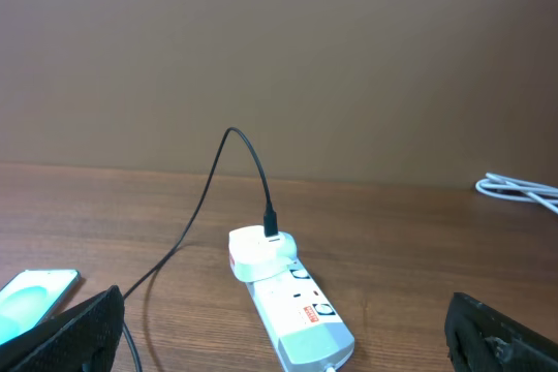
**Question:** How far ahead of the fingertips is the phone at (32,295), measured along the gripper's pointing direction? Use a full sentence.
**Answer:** The approach-axis offset between the TCP and the phone at (32,295) is 7.4 in.

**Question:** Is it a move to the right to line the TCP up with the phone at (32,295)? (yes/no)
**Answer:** No.

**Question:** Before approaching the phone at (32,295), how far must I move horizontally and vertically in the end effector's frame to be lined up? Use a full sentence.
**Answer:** Aligning the claw with the phone at (32,295) in the gripper's frame takes 10.2 in to the left and 6.8 in down.

